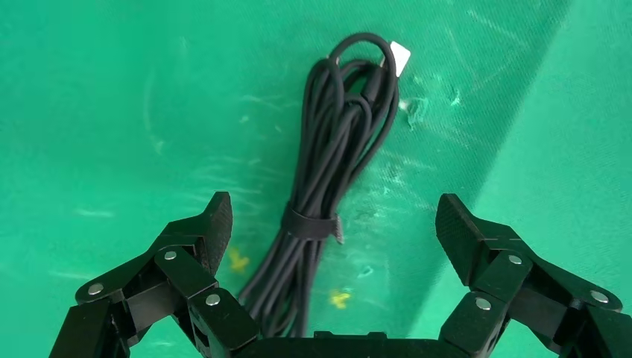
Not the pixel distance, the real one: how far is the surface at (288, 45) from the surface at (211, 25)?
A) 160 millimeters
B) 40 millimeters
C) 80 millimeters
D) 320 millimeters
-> B
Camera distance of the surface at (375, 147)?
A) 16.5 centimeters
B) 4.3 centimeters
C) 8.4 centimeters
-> A
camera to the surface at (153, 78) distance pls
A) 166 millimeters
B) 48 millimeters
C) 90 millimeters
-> A
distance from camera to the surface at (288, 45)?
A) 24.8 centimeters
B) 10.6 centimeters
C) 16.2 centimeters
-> C
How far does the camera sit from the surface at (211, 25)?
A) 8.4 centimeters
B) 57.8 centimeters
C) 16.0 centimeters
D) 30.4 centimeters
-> C
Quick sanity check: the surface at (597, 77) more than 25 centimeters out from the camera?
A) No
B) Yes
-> A
